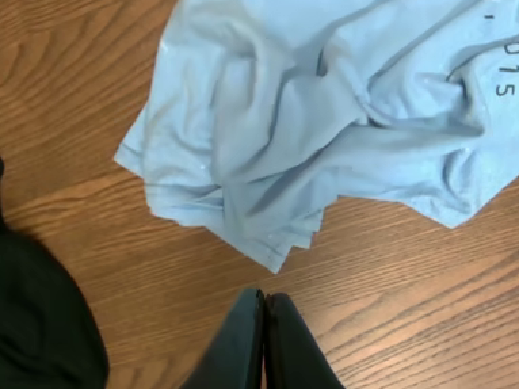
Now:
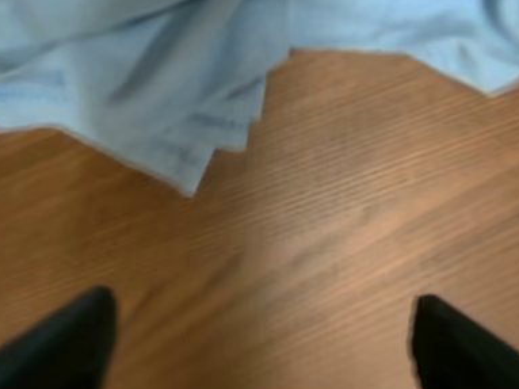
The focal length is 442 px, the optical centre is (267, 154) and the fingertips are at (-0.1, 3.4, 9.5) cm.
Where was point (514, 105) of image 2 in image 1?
[468, 235]
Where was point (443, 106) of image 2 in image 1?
[426, 234]
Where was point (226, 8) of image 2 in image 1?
[309, 175]
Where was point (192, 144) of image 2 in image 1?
[279, 243]
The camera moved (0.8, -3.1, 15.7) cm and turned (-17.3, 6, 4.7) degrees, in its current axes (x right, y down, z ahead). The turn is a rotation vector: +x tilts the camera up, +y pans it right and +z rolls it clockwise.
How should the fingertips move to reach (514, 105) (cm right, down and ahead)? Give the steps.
In image 1: (468, 235)
Lens distortion: small
With the camera's turn undone = (468, 235) rotated by (17.3, -6, -4.7) degrees = (414, 86)
Disparity in x = 414 − 514 = -100 px
Pixels from centre = 414 − 267 = 147 px
Depth = (focal length × move right − pixels from centre × move ahead) / disparity = (442 × 0.8 − 147 × 15.7) / (-100) = (353.6 − 2307.9) / (-100) = -1954.3 / (-100) = 19.5 cm
Right of the camera = (x − centre x) × depth / focal length = (514 − 267) × 19.5 / 442 = 10.9 cm
Down from the camera = (y − centre y) × depth / focal length = (105 − 154) × 19.5 / 442 = -2.2 cm
From the fingertips = (right, down, depth) − fingertips = (10.9, -2.2, 19.5) − (-0.1, 3.4, 9.5) = (11.0, -5.6, 10.0) cm
Between the fingers? no
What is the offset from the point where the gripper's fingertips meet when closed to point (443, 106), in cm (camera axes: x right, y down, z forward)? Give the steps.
In image 1: (426, 234)
Lens distortion: small
With the camera's turn undone = (426, 234) rotated by (17.3, -6, -4.7) degrees = (375, 88)
Disparity in x = 375 − 443 = -68 px
Pixels from centre = 375 − 267 = 108 px
Depth = (focal length × move right − pixels from centre × move ahead) / disparity = (442 × 0.8 − 108 × 15.7) / (-68) = (353.6 − 1695.6) / (-68) = -1342 / (-68) = 19.7 cm
Right of the camera = (x − centre x) × depth / focal length = (443 − 267) × 19.7 / 442 = 7.8 cm
Down from the camera = (y − centre y) × depth / focal length = (106 − 154) × 19.7 / 442 = -2.1 cm
From the fingertips = (right, down, depth) − fingertips = (7.8, -2.1, 19.7) − (-0.1, 3.4, 9.5) = (7.9, -5.5, 10.2) cm
Between the fingers? no
